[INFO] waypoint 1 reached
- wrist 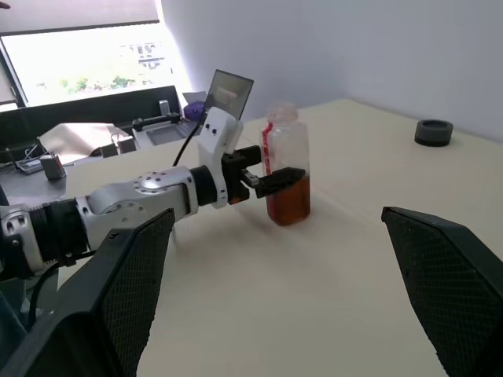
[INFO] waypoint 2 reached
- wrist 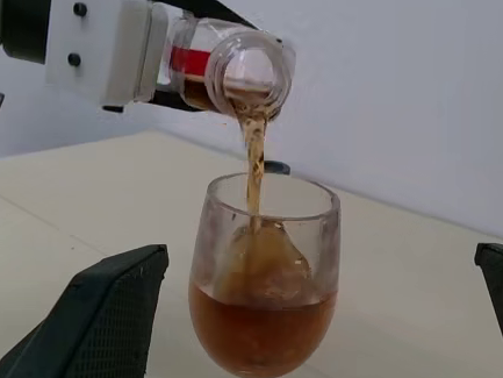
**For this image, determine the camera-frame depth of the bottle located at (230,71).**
It's 0.195 m away.

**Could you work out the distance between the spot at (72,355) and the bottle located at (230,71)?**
I get 0.152 m.

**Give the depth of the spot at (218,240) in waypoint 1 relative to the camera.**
It's about 0.388 m away.

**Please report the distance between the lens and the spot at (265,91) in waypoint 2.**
Depth: 0.196 m.

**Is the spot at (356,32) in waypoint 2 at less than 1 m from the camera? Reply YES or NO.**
YES

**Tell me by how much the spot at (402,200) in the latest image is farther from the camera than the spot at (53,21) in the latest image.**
0.460 m, approximately.

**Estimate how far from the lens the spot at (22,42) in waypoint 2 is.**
Maybe 0.213 m.

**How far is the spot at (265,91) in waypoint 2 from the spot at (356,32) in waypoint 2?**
They're about 0.483 m apart.

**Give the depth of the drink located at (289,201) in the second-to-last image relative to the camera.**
0.393 m or so.

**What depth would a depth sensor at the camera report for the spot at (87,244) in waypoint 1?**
The spot at (87,244) in waypoint 1 sits about 0.287 m away.

